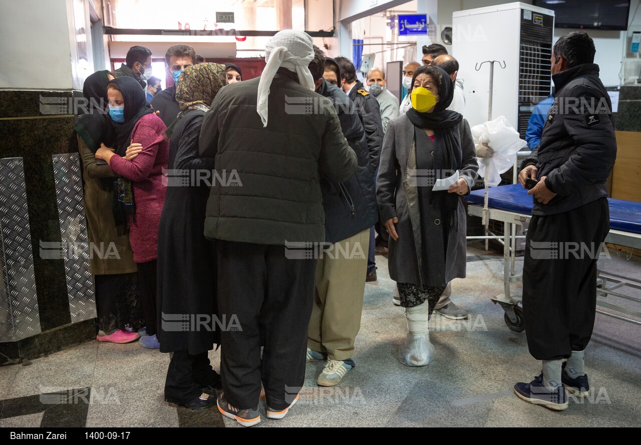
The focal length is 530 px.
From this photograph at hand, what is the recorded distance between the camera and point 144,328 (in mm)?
3264

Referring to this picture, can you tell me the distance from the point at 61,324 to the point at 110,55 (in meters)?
4.98

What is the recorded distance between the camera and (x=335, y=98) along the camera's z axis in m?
2.45

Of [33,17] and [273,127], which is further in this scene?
[33,17]

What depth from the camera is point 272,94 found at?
2.00 metres

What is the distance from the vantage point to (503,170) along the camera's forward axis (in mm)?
3811

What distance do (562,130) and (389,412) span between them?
1.41 m

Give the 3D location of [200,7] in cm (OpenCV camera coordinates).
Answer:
(-166, -297, 739)

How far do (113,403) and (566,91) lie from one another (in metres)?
2.39

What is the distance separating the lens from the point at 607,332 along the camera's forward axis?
3189mm

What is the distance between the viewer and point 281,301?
2.15 meters

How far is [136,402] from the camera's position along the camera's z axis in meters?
2.43

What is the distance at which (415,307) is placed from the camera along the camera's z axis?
9.15 feet

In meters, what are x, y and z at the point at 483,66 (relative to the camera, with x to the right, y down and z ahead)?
(1.54, -1.47, 5.04)

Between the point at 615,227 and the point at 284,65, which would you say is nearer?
the point at 284,65

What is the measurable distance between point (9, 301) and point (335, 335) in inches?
68.0

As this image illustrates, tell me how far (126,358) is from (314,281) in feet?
4.40

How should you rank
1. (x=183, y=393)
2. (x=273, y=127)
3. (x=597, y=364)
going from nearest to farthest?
(x=273, y=127), (x=183, y=393), (x=597, y=364)

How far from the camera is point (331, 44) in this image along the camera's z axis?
7781 millimetres

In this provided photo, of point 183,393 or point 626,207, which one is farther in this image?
point 626,207

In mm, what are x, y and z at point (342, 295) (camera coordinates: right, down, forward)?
(108, 356, 2588)

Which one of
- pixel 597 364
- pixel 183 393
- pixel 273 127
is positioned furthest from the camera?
pixel 597 364

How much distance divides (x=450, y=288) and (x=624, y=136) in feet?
8.79
